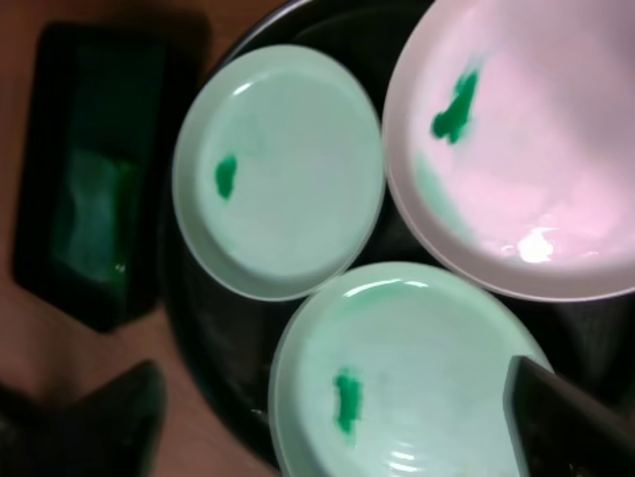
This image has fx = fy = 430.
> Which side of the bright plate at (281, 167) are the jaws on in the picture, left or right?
Right
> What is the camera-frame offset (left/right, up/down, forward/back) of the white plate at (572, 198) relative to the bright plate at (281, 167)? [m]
Right: 0.168 meters, down: 0.032 meters, back: 0.099 meters
